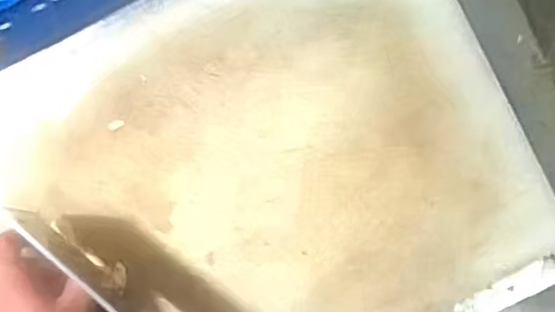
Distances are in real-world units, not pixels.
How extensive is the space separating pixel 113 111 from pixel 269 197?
14.1cm

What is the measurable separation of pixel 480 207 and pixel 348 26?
0.18 metres

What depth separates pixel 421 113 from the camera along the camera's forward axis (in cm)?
52.5

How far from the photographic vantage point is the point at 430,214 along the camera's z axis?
1.718 ft

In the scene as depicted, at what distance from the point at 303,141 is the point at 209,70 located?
0.09 metres

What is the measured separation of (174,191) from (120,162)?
0.05 meters

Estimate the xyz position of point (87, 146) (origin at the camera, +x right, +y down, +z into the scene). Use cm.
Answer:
(-14.9, -0.8, 48.2)

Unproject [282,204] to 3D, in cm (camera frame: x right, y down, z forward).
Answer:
(0.3, 3.9, 50.9)

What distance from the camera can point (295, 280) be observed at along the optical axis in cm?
50.5

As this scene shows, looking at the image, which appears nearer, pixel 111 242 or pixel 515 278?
pixel 111 242

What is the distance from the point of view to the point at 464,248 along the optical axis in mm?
532

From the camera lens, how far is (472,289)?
546 mm

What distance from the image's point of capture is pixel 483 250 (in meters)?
0.54

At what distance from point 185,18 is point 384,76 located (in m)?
0.16

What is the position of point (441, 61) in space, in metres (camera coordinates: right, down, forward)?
(0.125, -0.073, 0.526)

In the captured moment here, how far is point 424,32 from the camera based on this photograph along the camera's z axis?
0.53 metres

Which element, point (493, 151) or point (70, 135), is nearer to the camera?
point (70, 135)

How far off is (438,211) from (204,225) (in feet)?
0.61

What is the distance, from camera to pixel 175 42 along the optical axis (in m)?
0.49

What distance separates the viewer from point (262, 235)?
50.4 cm
